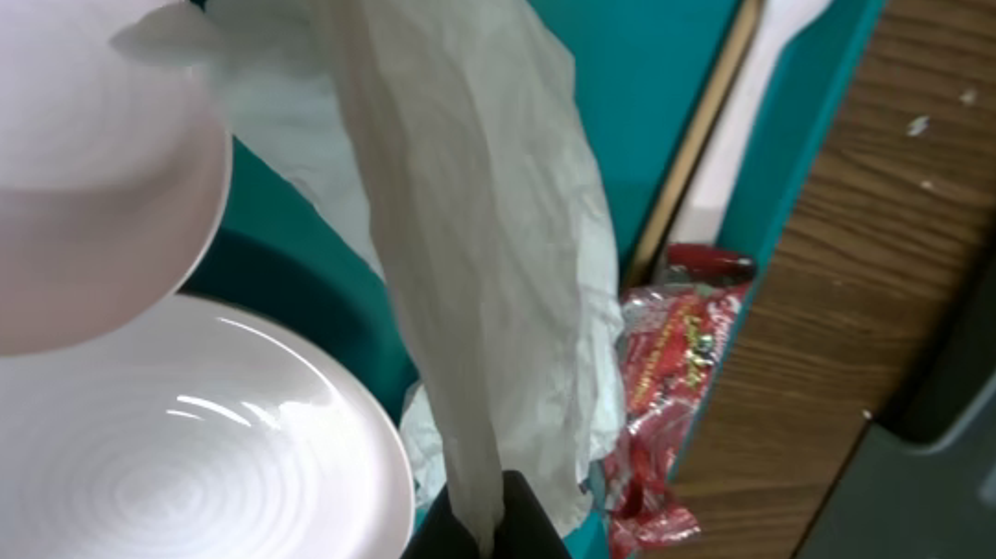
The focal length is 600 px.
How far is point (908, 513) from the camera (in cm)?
28.1
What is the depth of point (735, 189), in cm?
22.3
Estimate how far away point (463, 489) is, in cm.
8.1
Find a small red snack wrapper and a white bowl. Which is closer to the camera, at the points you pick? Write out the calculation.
Small red snack wrapper: at (681, 314), depth: about 22.3 cm
White bowl: at (67, 152), depth: about 17.0 cm
Compare the depths: 17.0 < 22.3
Closer to the camera: white bowl
